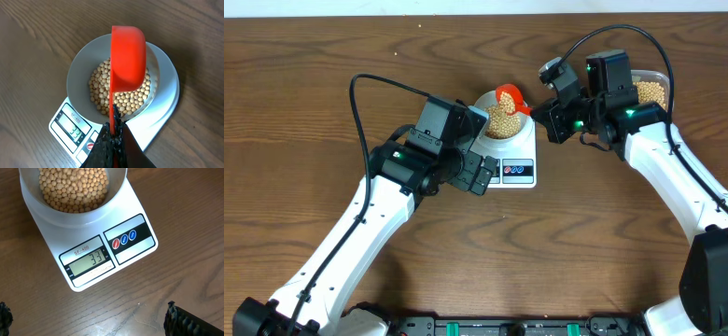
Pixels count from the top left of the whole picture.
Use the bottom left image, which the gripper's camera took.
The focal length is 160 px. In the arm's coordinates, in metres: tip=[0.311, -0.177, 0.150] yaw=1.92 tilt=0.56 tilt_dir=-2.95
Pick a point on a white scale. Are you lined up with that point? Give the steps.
White scale: at (93, 262)
Spot straight below the gripper: (78, 290)
Offset right in the image ≈ 0.020 m
Offset up in the image ≈ 0.040 m
Image right, in the arm's axes = (cos(yaw), sin(yaw)) = (cos(1.92), sin(1.92)) = (-0.342, 0.940)
Image up, in the arm's axes = (-sin(yaw), cos(yaw)) = (-0.940, -0.342)
Move = offset right * image right + offset up * image up = 0.020 * (-0.342, 0.940) + 0.040 * (-0.940, -0.342) = (-0.044, 0.005) m
New position = tip + move = (0.311, -0.177) + (-0.044, 0.005) = (0.267, -0.172) m
Distance to move = sqrt((-0.044)^2 + 0.005^2) = 0.044 m
Lined up (within 0.02 m)? 0.044 >= 0.02, so no
